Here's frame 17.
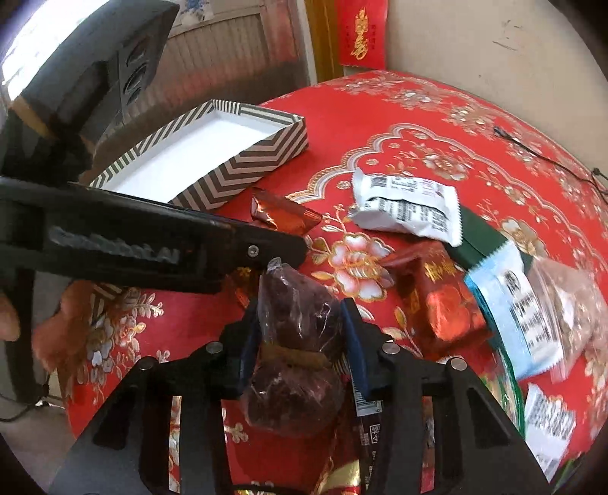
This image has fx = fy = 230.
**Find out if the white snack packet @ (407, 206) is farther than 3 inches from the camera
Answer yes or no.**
Yes

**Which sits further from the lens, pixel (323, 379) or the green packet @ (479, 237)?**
green packet @ (479, 237)

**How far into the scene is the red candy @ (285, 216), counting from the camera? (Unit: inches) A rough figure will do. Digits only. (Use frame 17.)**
6

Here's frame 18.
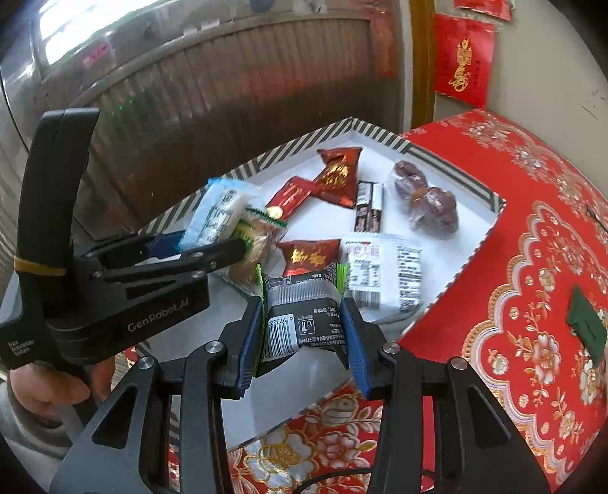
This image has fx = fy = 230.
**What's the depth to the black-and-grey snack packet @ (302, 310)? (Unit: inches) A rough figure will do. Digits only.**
4

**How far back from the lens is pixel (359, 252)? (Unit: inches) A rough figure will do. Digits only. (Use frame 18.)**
6

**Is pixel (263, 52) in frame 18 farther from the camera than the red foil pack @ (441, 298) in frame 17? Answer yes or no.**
Yes

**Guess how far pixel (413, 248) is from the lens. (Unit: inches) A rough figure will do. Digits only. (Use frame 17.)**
5

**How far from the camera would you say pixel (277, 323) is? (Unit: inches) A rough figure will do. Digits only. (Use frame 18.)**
4

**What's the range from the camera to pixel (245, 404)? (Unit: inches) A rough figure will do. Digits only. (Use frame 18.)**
5

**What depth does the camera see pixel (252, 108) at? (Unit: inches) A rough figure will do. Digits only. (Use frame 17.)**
10

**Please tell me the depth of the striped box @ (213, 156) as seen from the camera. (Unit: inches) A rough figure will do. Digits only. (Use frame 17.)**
10

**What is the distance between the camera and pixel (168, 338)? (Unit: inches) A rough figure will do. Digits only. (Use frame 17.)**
5

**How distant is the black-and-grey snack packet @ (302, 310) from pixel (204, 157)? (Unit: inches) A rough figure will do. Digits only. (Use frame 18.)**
15

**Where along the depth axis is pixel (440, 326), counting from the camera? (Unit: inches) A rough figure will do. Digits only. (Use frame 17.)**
4

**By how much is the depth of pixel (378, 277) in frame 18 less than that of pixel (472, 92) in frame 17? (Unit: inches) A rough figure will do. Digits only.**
8

